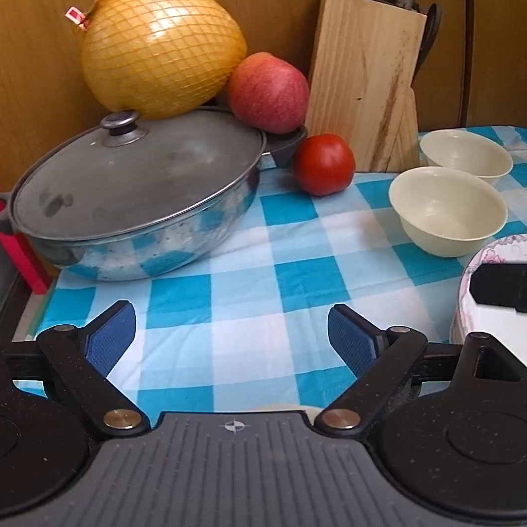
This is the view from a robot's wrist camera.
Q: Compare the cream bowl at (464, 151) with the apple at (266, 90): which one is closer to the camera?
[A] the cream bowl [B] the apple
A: B
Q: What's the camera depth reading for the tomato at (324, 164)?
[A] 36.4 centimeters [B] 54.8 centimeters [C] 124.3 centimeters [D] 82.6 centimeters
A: A
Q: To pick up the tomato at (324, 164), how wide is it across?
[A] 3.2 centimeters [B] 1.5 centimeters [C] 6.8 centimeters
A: C
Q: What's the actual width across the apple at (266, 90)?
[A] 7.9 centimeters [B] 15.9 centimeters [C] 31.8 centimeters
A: A
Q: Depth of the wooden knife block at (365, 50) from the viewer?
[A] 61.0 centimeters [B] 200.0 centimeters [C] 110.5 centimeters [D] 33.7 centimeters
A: D
